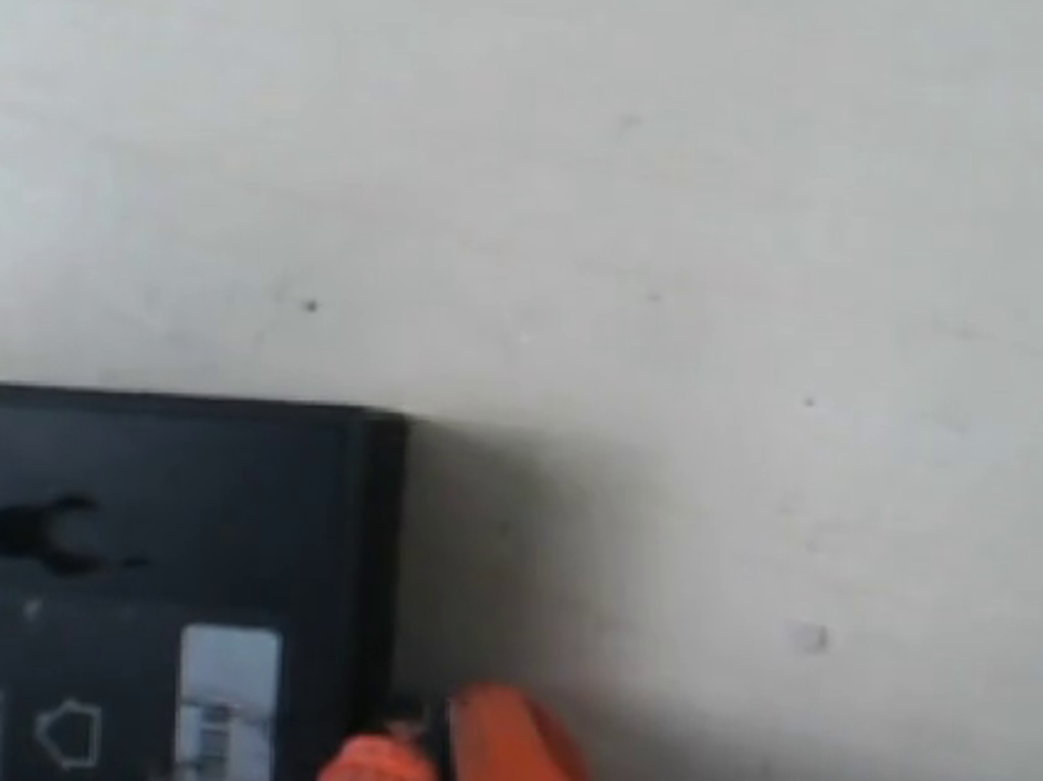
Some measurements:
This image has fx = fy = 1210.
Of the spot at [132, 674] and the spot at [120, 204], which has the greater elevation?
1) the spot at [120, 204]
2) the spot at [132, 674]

2

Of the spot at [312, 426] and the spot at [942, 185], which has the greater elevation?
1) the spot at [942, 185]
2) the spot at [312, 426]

2

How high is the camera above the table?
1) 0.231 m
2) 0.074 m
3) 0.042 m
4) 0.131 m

4

